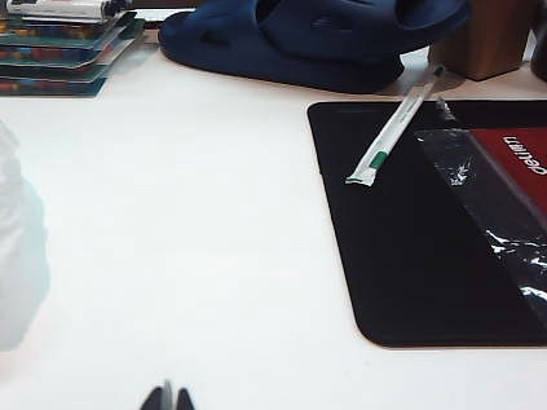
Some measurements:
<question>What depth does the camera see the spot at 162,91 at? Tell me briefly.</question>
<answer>About 56.7 cm from the camera.</answer>
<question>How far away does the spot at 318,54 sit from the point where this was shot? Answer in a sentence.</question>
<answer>That's 55.1 cm.</answer>
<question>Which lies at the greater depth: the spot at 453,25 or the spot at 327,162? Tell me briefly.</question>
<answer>the spot at 453,25</answer>
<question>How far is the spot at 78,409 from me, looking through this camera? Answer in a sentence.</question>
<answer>The depth is 26.6 cm.</answer>
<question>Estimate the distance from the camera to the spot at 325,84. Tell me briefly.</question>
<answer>56.5 cm.</answer>
